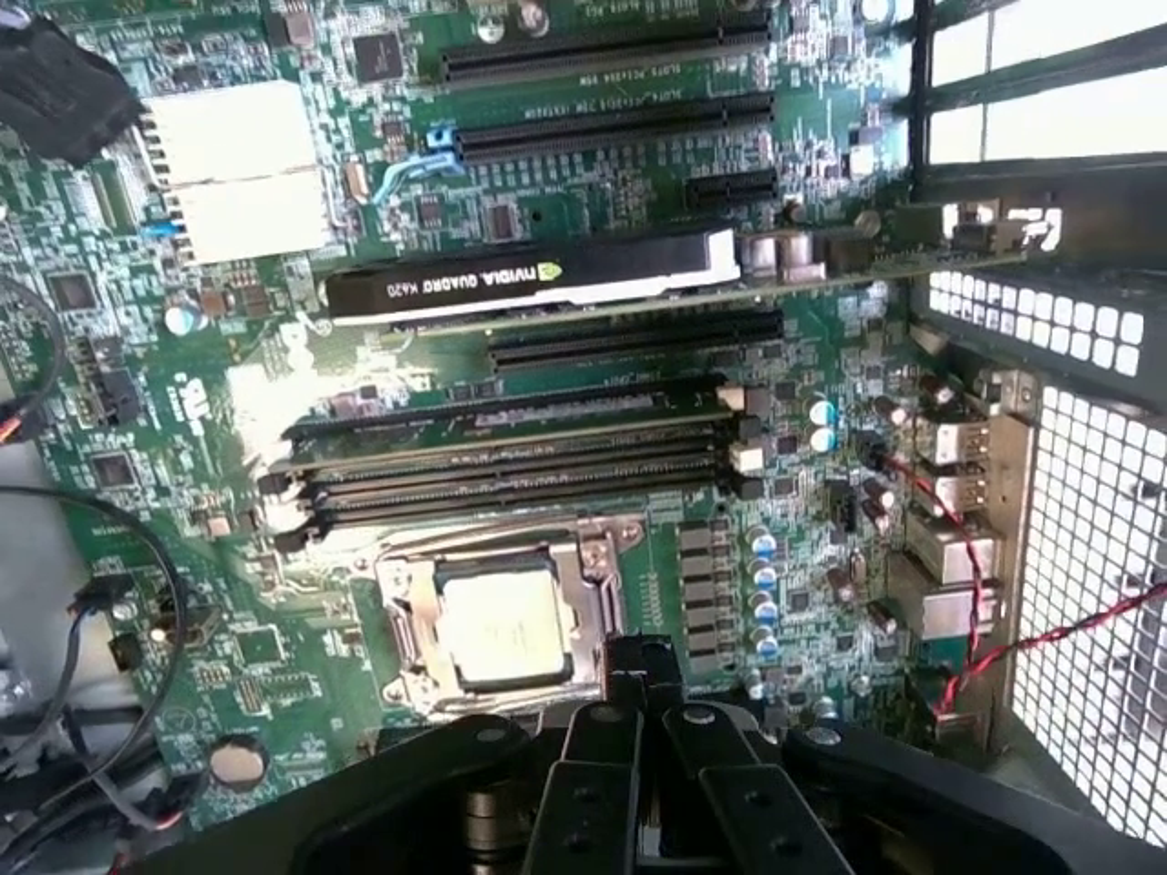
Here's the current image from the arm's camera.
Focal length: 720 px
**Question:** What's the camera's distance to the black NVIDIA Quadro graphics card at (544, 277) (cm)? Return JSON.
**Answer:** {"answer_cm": 14.9}

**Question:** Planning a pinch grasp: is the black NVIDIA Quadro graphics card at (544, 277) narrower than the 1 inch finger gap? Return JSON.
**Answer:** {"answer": true}

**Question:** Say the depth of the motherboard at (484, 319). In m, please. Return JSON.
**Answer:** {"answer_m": 0.152}

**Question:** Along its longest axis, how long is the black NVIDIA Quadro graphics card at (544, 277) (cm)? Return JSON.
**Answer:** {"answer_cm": 8.8}

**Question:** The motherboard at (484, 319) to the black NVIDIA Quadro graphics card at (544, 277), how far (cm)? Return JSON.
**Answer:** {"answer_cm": 1.6}

